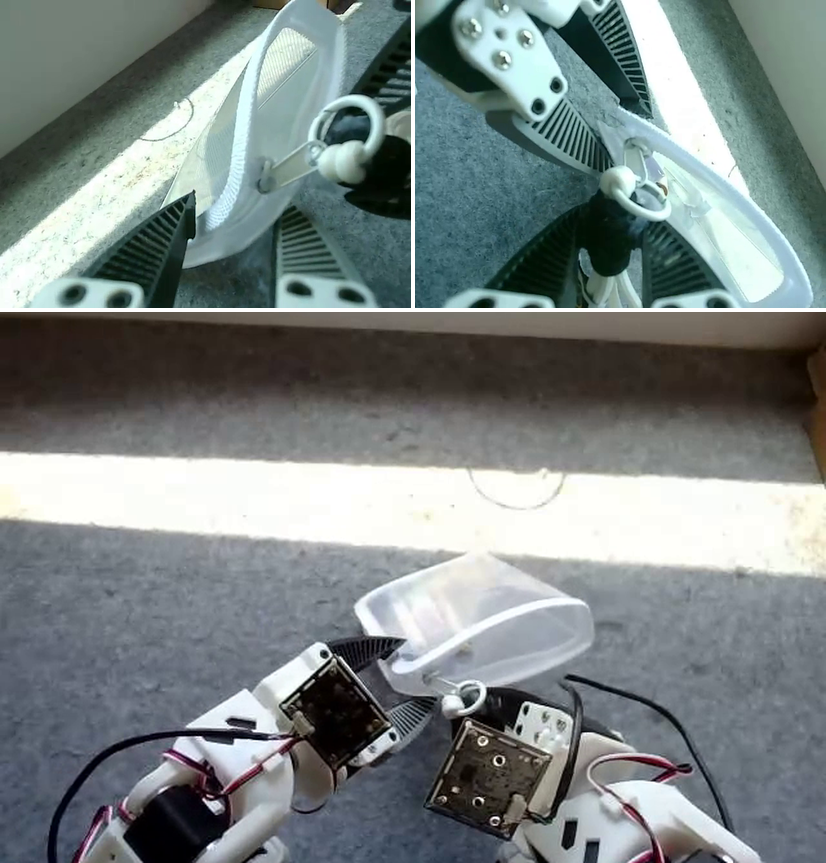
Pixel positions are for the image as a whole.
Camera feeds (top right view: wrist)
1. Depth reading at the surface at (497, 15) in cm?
7.7
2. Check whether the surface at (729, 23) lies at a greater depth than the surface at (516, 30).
yes
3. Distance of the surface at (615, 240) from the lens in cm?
10.0
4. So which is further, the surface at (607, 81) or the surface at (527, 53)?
surface at (607, 81)
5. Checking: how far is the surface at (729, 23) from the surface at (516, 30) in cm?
50.6
